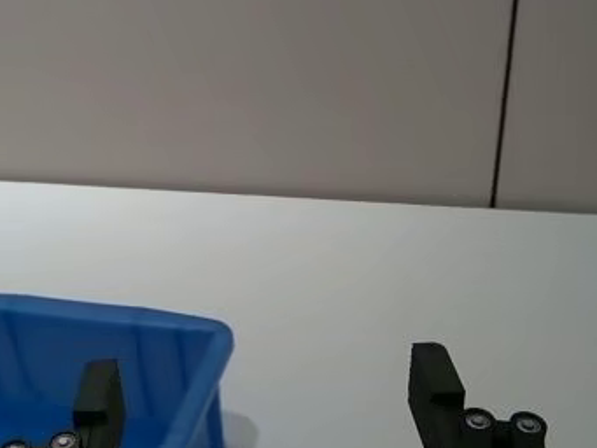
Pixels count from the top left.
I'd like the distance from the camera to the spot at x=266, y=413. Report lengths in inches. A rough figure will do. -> 15 inches or so.
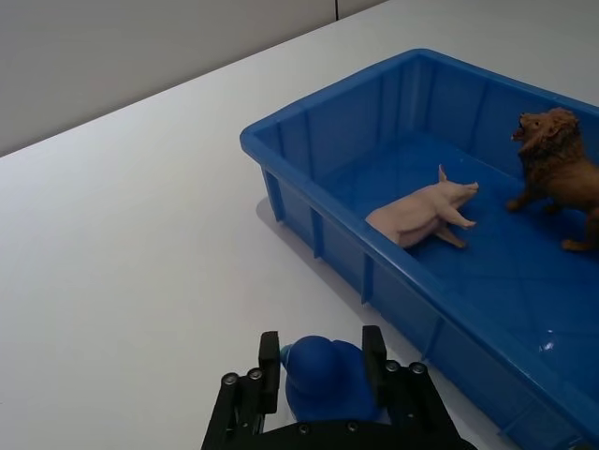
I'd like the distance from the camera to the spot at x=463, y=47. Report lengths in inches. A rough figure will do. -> 18 inches or so.
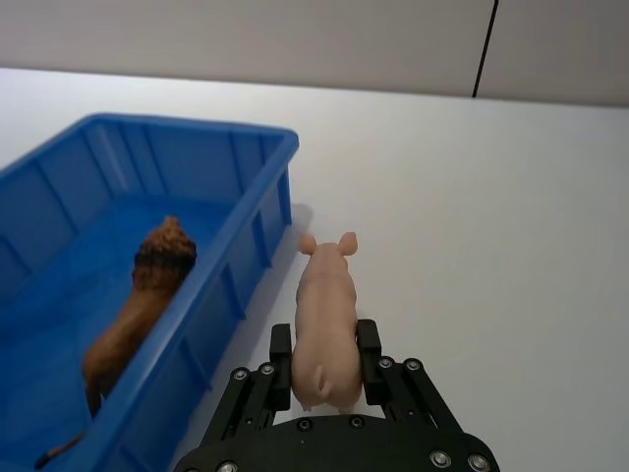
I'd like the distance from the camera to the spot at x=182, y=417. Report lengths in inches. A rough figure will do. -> 7 inches or so.
